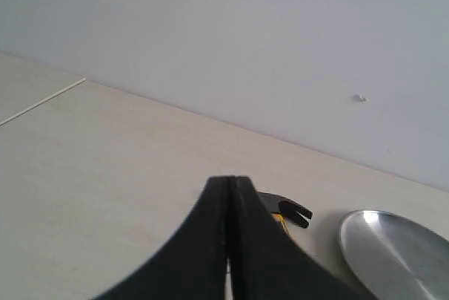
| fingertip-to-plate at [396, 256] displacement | Right by 0.211 meters, then down by 0.270 meters, then forward by 0.268 meters. |
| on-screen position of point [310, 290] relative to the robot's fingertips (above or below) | Below. |
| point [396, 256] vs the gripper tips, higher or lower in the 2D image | Lower. |
